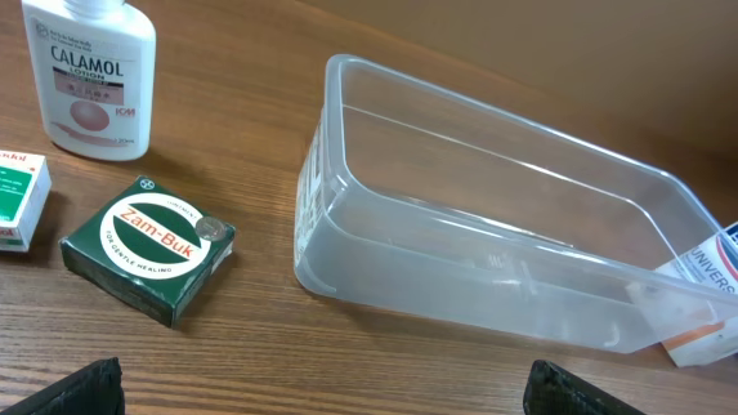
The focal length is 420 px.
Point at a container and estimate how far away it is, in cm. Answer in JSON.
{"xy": [473, 192], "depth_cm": 36.3}
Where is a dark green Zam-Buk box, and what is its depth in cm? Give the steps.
Pixel: (150, 249)
Opposite edges: (96, 215), (205, 280)
Size in the image = sqrt((205 - 96)^2 + (280 - 215)^2) = 127 px
Real size: about 6.5 cm
Depth = focal length * real size / size in the image = 420 * 6.5 / 127 = 21.5 cm
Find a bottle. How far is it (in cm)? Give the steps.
Pixel: (92, 38)
Opposite edges: (35, 80), (152, 80)
Size in the image = 152 - 35 = 117 px
Real size: about 6.2 cm
Depth = focal length * real size / size in the image = 420 * 6.2 / 117 = 22.3 cm
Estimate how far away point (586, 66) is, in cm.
63.9
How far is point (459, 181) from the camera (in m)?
0.350
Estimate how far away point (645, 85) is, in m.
0.669
